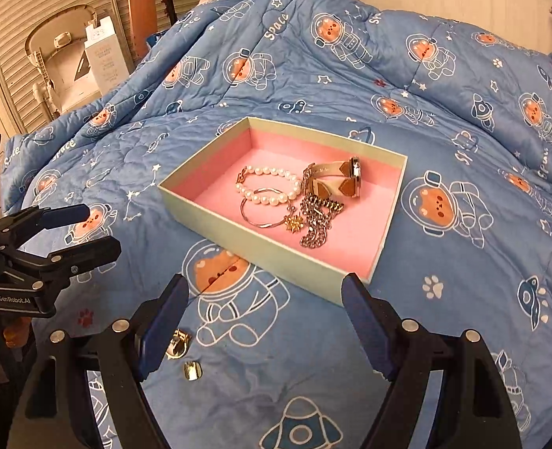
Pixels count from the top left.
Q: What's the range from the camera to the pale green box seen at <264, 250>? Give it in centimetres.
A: 17.1 cm
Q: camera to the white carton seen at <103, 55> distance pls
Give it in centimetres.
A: 45.7 cm
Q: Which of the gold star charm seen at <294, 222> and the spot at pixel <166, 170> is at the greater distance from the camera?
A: the spot at pixel <166, 170>
